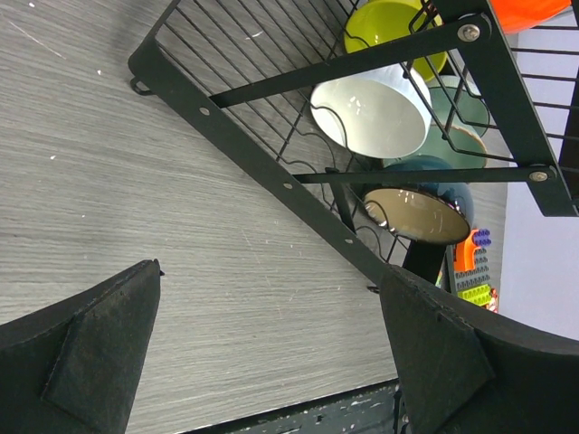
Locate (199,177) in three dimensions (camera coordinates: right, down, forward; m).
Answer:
(-0.080, -0.035, 0.342)

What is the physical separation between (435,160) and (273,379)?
0.290 meters

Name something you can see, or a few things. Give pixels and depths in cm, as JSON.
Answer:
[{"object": "rack", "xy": [254, 145], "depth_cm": 29.9}]

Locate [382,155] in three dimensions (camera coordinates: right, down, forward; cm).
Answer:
(10.0, -6.6, 42.6)

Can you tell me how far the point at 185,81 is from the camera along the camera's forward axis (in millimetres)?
265

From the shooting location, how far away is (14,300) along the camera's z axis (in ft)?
0.827

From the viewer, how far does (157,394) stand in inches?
12.69

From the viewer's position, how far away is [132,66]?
0.910ft

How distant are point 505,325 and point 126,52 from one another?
0.312m

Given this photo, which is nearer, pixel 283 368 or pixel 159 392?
pixel 159 392

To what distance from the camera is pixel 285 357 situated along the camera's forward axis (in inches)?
16.45

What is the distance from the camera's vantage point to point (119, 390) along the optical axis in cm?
10.5

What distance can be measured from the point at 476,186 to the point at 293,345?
1.609 feet

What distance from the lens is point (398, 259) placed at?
55.2 cm

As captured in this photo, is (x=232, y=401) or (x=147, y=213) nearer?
(x=147, y=213)

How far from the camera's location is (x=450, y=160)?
0.464m

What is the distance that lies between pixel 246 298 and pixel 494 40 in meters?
0.298

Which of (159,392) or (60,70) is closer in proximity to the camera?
(60,70)
